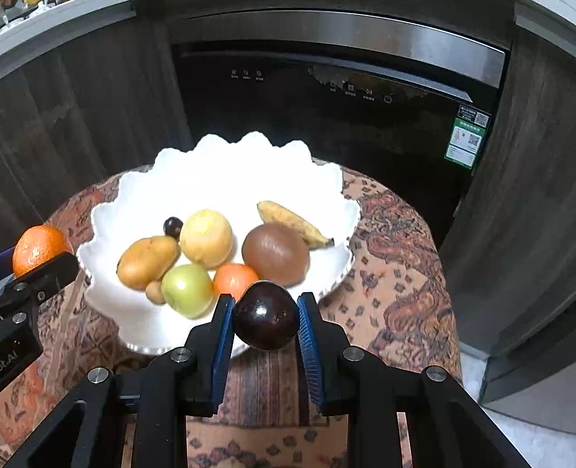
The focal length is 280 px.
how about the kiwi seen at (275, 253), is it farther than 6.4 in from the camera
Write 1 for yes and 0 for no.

1

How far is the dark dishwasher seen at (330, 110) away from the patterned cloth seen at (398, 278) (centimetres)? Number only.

27.0

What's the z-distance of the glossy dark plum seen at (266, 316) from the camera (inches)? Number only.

4.2

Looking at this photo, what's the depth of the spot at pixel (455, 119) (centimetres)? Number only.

29.7

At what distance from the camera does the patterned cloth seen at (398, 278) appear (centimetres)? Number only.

27.6

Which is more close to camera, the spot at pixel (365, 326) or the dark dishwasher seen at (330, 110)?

spot at pixel (365, 326)

